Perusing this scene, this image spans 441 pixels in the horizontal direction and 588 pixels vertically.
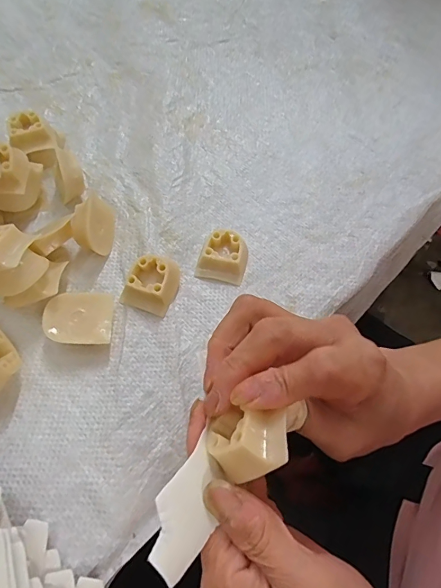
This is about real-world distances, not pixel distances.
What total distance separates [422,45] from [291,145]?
0.808 feet

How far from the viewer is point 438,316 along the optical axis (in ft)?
3.681

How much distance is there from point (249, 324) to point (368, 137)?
29.8 centimetres

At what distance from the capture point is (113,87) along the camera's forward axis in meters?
0.415

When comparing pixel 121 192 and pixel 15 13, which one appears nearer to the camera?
pixel 121 192

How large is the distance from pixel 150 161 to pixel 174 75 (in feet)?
0.395

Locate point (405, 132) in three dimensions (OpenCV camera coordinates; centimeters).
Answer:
(19.1, -16.7, 40.7)

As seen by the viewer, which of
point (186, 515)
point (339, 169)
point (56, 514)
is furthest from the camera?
point (339, 169)

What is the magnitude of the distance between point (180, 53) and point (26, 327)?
1.106 ft

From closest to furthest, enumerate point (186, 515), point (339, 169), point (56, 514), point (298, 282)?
point (186, 515) → point (56, 514) → point (298, 282) → point (339, 169)

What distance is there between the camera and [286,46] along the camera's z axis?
1.520 feet

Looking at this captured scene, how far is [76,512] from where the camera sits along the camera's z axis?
24.5 cm

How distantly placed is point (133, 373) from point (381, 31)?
0.502 m

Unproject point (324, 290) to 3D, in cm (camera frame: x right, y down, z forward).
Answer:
(8.5, -0.3, 32.4)

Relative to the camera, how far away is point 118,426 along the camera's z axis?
0.872ft

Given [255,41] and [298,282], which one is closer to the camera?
[298,282]

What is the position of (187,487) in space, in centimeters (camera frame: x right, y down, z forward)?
(-1.4, 8.1, 16.8)

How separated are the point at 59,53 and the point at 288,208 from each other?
31.4cm

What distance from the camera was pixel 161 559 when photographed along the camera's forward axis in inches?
5.75

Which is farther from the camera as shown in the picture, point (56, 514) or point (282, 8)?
point (282, 8)

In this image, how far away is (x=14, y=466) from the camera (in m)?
0.253

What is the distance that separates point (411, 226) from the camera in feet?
1.180

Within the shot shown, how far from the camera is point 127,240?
33.2 cm
